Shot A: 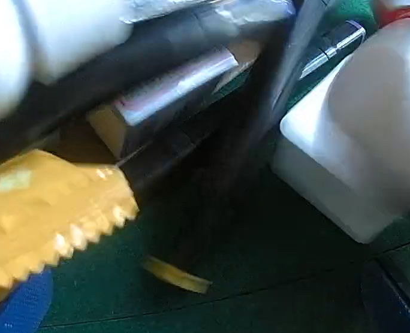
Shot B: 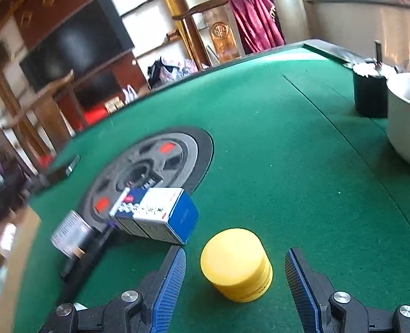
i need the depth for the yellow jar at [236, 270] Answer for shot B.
120 mm
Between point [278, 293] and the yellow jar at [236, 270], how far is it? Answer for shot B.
38 mm
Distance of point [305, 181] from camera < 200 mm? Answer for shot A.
Yes
